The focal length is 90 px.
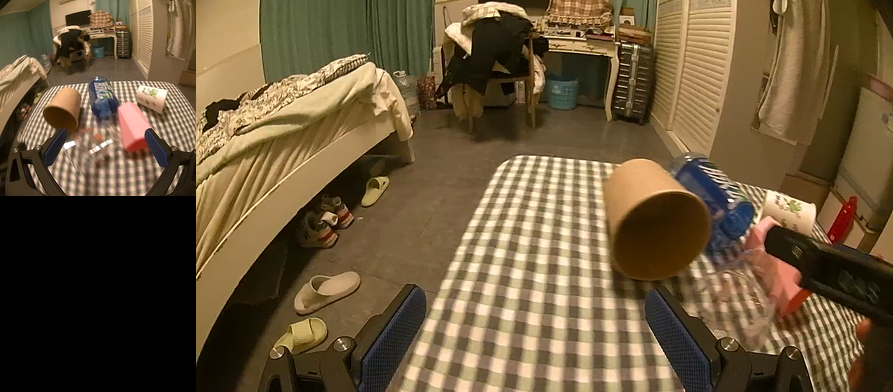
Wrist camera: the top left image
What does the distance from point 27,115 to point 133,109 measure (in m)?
1.361

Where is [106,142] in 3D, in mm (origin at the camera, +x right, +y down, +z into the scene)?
(18, 97, 188)

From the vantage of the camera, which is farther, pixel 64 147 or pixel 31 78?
pixel 31 78

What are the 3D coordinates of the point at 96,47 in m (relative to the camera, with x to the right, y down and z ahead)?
(-0.059, -1.348, 2.237)

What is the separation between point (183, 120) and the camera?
180 millimetres

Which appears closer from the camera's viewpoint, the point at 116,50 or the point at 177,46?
the point at 177,46

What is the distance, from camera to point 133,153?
0.515 ft

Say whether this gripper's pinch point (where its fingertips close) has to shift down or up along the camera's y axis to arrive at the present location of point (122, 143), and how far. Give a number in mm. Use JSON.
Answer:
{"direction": "down", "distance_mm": 58}

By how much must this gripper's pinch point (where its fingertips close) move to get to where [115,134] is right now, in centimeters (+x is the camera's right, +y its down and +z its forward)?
(2.6, 4.3, 7.2)

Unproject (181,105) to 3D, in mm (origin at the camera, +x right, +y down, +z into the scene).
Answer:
(287, 22, 224)

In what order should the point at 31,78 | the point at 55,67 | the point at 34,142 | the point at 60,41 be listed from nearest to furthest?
the point at 34,142 < the point at 31,78 < the point at 60,41 < the point at 55,67

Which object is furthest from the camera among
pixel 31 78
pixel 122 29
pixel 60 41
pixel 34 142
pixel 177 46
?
pixel 122 29

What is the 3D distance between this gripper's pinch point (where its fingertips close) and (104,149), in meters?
0.083

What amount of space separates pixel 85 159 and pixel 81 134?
0.207 ft

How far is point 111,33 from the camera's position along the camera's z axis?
174.8cm

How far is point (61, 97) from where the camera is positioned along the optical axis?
0.659 ft

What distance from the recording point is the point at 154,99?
200mm

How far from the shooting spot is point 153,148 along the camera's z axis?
72 millimetres

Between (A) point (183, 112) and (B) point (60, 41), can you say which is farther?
(B) point (60, 41)

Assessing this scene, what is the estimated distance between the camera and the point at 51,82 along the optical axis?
1.653 m

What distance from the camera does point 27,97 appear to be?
52.11 inches

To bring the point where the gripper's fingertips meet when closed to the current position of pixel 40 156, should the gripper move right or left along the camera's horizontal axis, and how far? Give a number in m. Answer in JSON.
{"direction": "left", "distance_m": 0.062}

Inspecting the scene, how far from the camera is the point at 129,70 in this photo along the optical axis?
5.242 feet

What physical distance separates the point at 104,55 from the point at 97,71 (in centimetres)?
91.9

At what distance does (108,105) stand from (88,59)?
190.4 centimetres

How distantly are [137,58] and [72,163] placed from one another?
6.721 feet

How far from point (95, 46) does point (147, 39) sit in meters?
1.636
